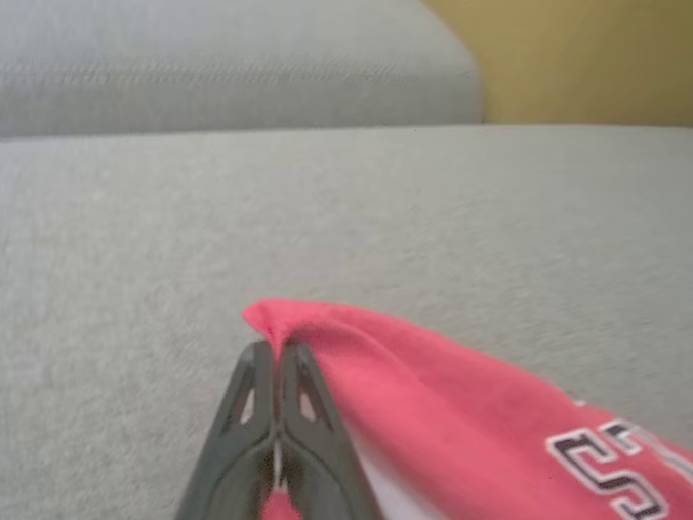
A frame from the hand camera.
How far back is the surface at (236, 193) relative to the surface at (54, 279), as seen by the camera?
Answer:
The gap is 6.7 centimetres.
Is the surface at (139, 85) in excess of 90 centimetres from the lens?
Answer:
no
Does the camera see the surface at (406, 253) at a greater distance than the surface at (27, 74)?
Answer:
no
For the surface at (85, 371) and the surface at (257, 263), whose distance to the camera is larger?
Answer:
It's the surface at (257, 263).
